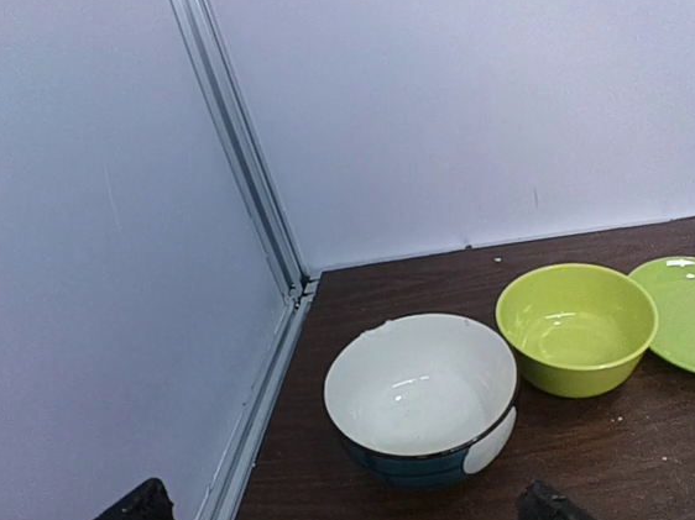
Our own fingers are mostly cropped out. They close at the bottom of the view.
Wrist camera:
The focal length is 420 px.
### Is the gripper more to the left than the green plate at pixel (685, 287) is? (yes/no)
yes

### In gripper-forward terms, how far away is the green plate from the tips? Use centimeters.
20.0 centimetres

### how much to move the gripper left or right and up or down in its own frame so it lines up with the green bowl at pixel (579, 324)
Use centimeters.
18.0 centimetres to the right, then 5.1 centimetres down

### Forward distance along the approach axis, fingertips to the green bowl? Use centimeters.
18.8 centimetres

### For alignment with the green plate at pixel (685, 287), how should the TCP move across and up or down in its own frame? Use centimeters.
30.3 centimetres to the right, then 2.4 centimetres down

